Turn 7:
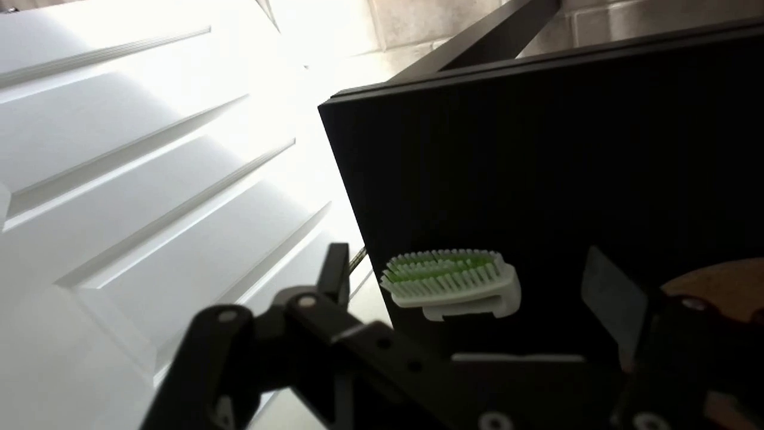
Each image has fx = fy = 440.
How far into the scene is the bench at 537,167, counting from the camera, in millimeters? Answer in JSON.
{"answer_mm": 278}
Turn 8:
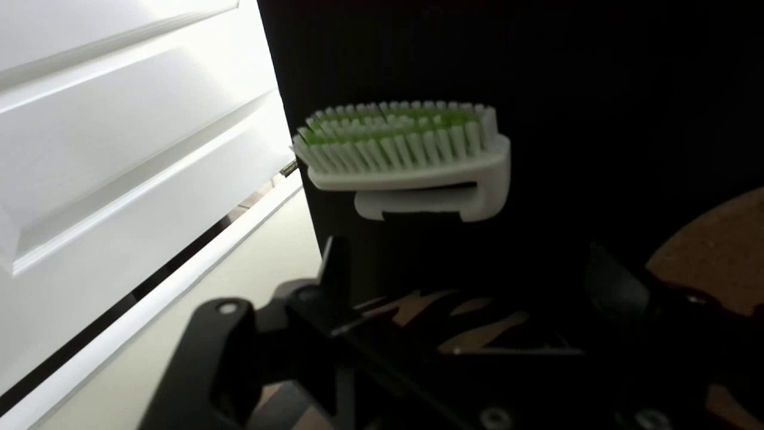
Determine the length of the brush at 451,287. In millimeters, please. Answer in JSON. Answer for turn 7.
{"answer_mm": 103}
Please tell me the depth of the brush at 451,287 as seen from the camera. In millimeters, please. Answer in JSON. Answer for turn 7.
{"answer_mm": 328}
